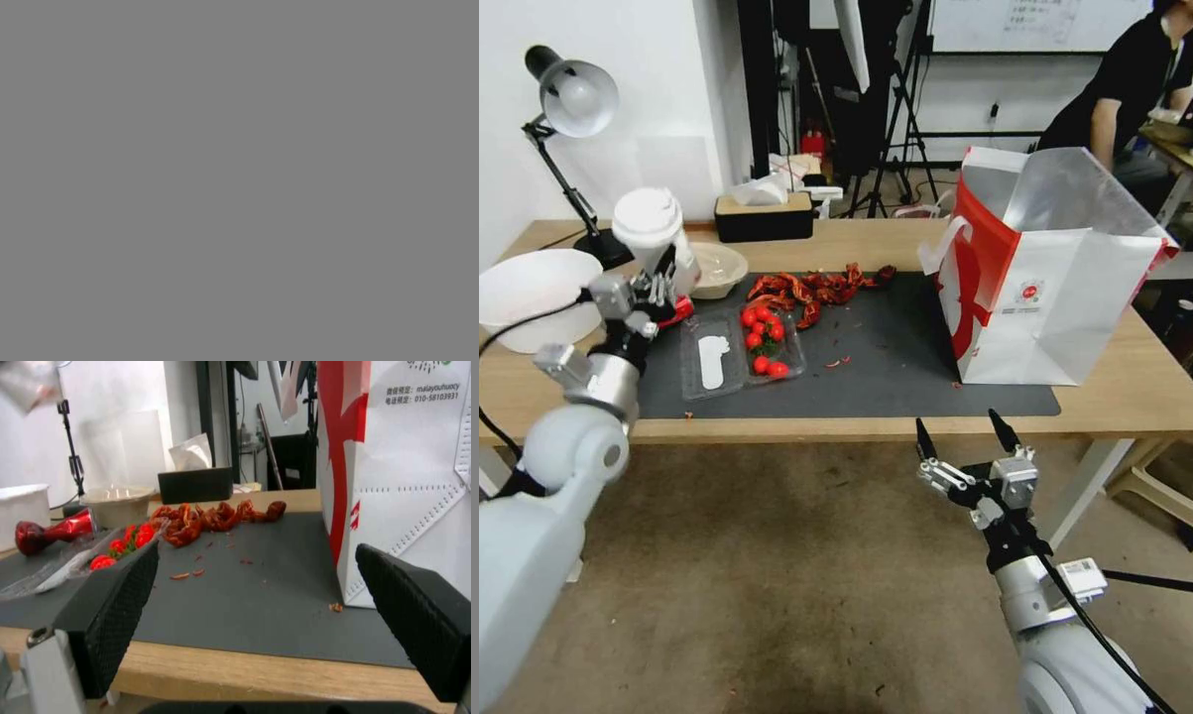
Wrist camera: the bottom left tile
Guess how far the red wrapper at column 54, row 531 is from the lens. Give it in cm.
48.9 cm

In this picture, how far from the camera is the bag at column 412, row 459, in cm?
21.6 cm

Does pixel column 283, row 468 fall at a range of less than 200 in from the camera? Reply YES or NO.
YES

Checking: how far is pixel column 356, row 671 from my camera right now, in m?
0.196 m

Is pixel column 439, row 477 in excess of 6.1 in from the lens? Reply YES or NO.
YES

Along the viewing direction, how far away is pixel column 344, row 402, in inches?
9.8 in

